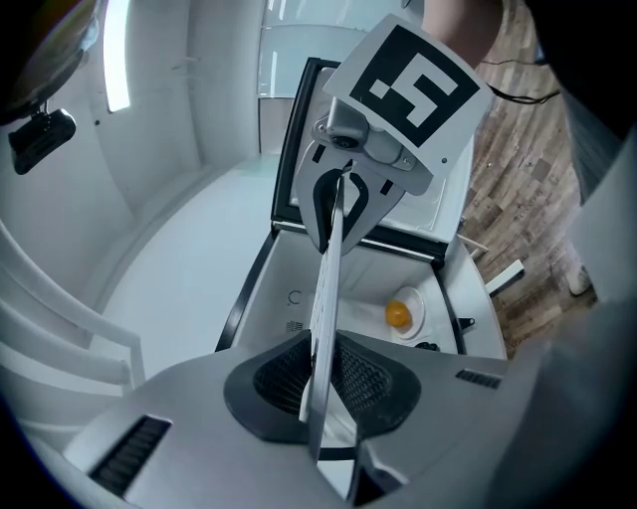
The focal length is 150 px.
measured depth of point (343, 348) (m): 0.081
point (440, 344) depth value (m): 0.245
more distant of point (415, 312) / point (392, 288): point (392, 288)
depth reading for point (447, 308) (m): 0.264
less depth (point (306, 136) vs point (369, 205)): point (369, 205)
